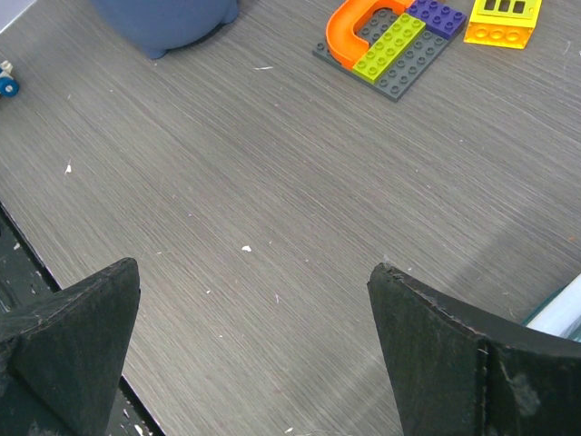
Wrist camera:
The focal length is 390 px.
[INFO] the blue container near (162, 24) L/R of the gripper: left
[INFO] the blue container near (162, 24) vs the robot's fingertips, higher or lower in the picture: higher
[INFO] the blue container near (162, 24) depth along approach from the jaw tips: 41.9 centimetres
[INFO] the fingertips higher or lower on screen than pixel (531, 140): lower
